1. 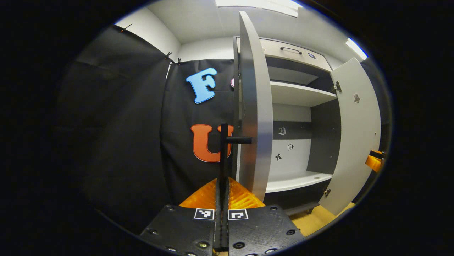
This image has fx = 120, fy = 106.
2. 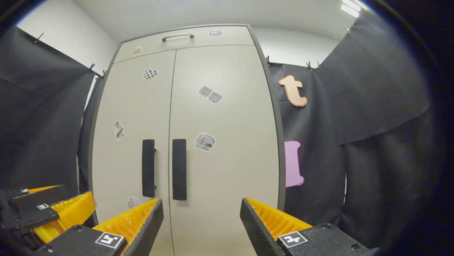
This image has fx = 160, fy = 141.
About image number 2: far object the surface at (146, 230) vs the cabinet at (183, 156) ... the cabinet at (183, 156)
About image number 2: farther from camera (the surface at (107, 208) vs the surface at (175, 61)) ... the surface at (175, 61)
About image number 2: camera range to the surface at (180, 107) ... 0.370 m
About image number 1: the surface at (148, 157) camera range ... 0.519 m
